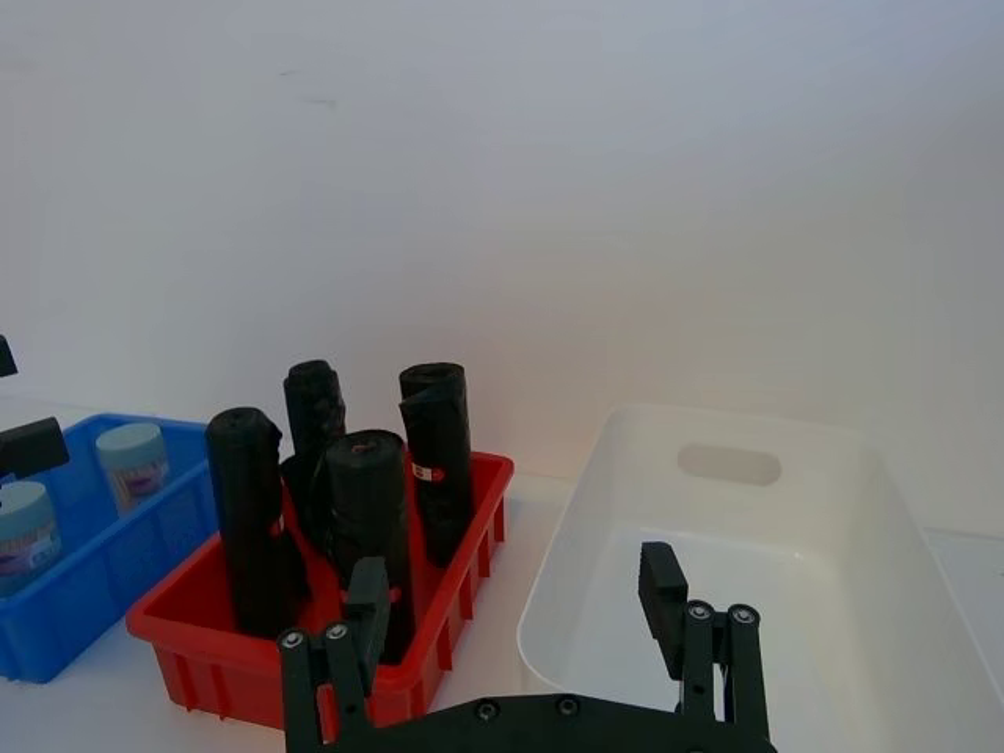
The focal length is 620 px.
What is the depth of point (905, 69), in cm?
41.3
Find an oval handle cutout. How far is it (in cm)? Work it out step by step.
Position in the image: (723, 463)
Edges: (678, 458), (780, 471)
Size in pixels = √((780 − 678)² + (471 − 458)²) = 103 px
Actual size ≈ 7.7 cm
Distance = focal length × actual size ÷ size in pixels = 620 × 7.7 ÷ 103 = 46.3 cm
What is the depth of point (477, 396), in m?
0.609
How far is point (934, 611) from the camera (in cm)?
30.6
